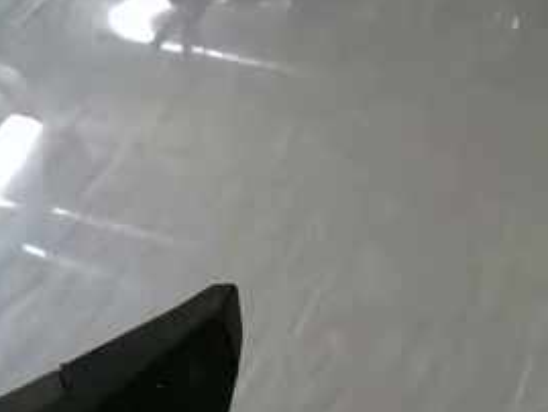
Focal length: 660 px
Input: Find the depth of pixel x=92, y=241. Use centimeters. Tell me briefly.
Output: Its depth is about 34.9 centimetres.
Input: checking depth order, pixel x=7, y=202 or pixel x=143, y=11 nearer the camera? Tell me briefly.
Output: It's pixel x=7, y=202.
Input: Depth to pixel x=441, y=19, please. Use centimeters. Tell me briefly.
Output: 37.3 centimetres, roughly.
